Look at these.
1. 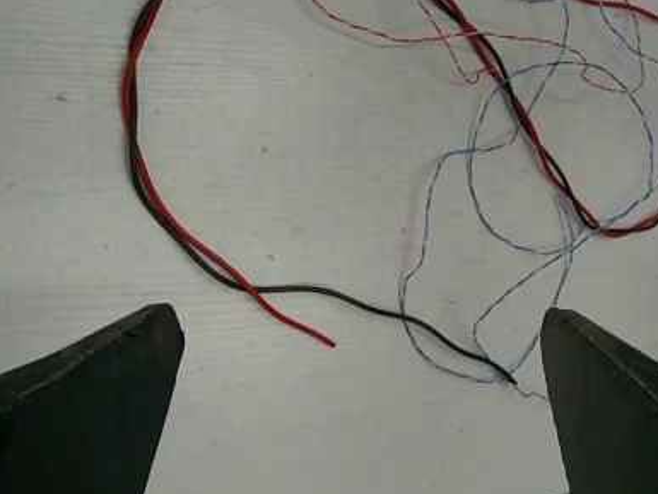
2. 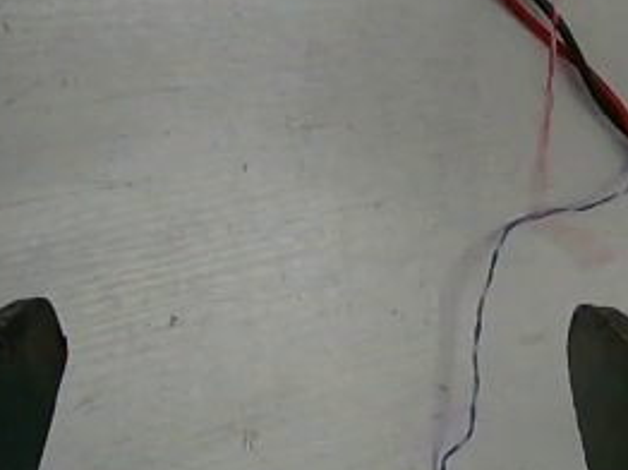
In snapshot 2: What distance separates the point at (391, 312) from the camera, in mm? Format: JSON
{"answer_mm": 288}

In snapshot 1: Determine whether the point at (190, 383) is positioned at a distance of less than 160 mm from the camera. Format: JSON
{"answer": false}

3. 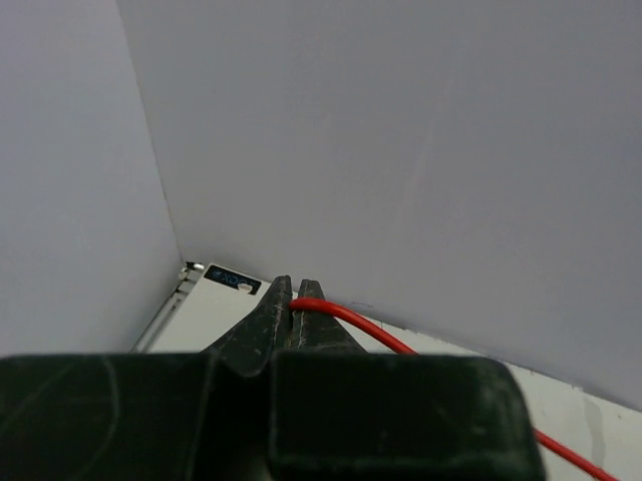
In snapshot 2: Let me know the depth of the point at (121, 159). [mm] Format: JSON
{"answer_mm": 243}

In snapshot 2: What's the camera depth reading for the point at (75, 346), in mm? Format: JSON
{"answer_mm": 249}

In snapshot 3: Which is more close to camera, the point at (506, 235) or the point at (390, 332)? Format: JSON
{"answer": "point at (506, 235)"}

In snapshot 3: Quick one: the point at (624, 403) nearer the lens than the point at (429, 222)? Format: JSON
{"answer": false}

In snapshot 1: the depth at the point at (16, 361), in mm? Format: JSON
{"answer_mm": 305}

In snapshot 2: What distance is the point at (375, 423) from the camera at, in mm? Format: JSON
{"answer_mm": 295}

